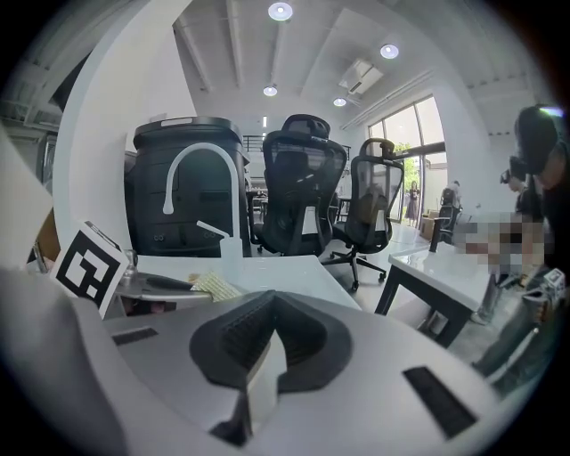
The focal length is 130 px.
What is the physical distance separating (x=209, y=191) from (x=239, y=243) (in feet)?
1.037

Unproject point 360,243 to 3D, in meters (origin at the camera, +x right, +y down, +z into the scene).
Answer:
(0.599, 0.124, 0.909)

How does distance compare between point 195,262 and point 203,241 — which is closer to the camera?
point 195,262

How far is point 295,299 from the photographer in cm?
8.9

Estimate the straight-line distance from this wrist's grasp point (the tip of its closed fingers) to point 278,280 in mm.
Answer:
260

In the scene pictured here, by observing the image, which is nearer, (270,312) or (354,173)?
(270,312)

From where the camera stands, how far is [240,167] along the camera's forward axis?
57.4 centimetres

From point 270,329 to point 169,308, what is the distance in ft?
0.402

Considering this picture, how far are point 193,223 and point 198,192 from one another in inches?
5.05

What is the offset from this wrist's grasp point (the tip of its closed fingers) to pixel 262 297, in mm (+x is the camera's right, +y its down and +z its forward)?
(-6, 1, -11)

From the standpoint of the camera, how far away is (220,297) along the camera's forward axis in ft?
0.603

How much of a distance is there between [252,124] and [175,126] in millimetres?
5273

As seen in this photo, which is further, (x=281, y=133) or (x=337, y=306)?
(x=281, y=133)

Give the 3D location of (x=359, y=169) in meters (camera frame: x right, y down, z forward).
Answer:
(0.536, -0.387, 0.788)

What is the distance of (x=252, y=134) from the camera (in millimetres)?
4517

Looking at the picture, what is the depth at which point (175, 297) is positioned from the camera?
0.413ft

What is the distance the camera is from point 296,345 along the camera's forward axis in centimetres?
7.7

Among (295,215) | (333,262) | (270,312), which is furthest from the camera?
(333,262)

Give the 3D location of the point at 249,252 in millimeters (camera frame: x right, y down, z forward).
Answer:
(-154, 131, 675)

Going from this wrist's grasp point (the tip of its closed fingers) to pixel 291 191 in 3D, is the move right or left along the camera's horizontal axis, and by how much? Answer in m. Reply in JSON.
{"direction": "right", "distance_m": 0.070}

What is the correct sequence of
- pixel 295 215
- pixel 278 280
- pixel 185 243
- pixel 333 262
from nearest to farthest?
pixel 278 280 → pixel 185 243 → pixel 295 215 → pixel 333 262

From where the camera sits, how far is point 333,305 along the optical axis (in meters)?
0.077

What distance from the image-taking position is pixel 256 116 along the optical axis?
4.122 metres

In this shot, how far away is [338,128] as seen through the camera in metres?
4.675

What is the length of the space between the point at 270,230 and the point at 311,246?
258 millimetres

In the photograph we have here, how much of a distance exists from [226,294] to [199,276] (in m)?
0.211

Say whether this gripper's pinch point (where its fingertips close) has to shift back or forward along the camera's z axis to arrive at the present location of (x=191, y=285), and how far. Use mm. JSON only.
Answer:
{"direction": "forward", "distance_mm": 70}
